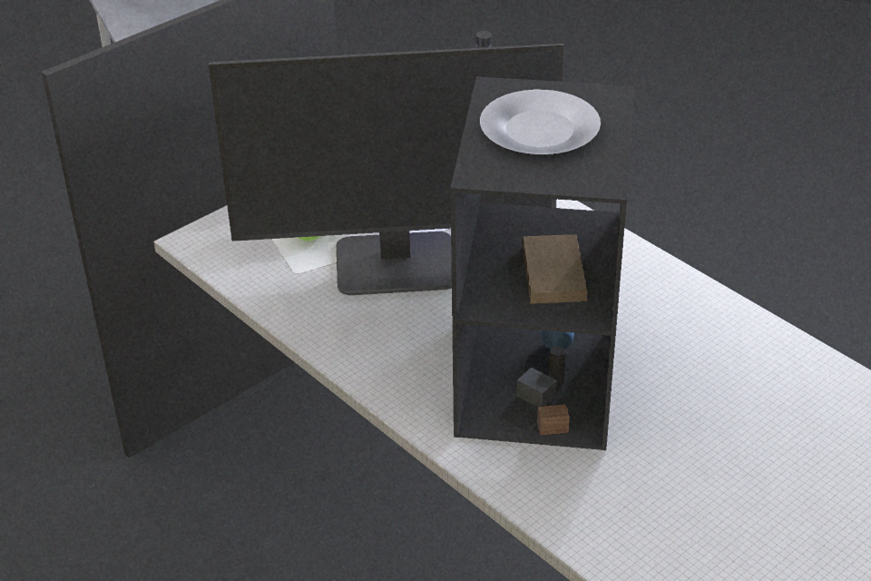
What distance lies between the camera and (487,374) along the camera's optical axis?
241.3 centimetres

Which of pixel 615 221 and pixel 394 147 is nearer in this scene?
pixel 615 221

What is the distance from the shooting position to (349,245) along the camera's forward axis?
8.831 feet

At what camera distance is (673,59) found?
189.56 inches

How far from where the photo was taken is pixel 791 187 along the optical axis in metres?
4.224

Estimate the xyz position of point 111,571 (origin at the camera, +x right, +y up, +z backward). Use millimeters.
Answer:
(-711, -616, -3136)

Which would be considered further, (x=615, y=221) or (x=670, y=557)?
(x=615, y=221)

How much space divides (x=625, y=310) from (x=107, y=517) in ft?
4.539

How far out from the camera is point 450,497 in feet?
10.785

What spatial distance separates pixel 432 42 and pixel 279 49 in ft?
6.123

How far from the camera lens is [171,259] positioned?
2.709m

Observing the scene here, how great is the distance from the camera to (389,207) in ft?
8.438

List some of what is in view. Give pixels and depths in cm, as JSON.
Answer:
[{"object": "box", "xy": [553, 269], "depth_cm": 220.7}]

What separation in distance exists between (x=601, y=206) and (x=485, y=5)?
1.276 m

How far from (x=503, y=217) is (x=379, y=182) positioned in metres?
0.288

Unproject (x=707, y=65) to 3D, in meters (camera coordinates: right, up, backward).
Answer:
(0.908, 0.750, -4.778)

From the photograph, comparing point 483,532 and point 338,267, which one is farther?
point 483,532

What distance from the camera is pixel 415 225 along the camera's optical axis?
2602 mm
